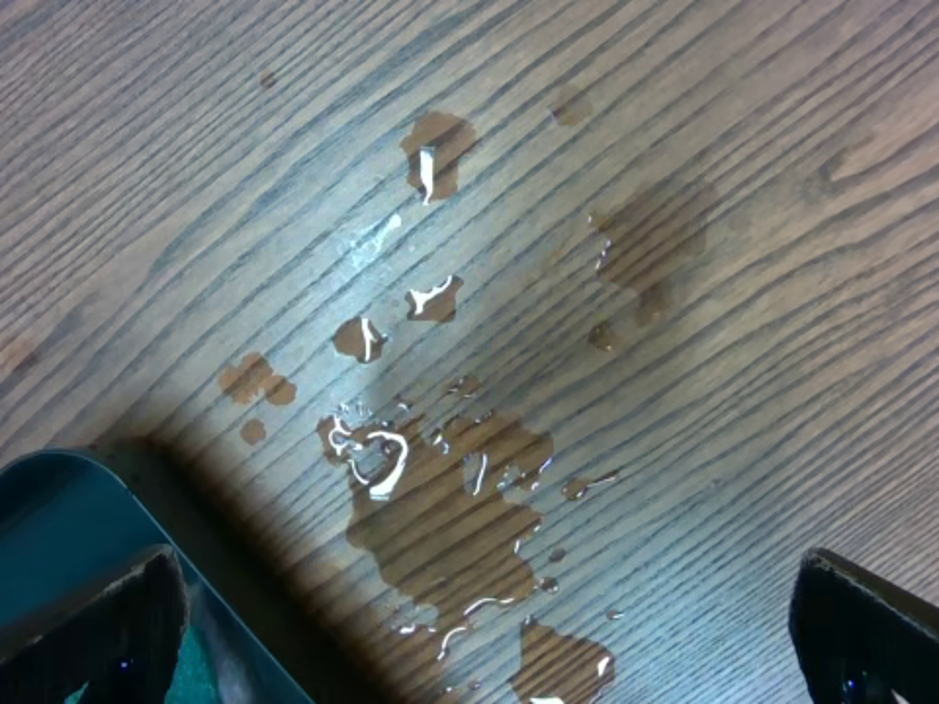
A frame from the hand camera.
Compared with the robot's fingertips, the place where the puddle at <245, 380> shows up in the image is higher.
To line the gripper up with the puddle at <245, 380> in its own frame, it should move 9 centimeters left and 3 centimeters down.
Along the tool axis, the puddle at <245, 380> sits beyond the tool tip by 13 centimeters.
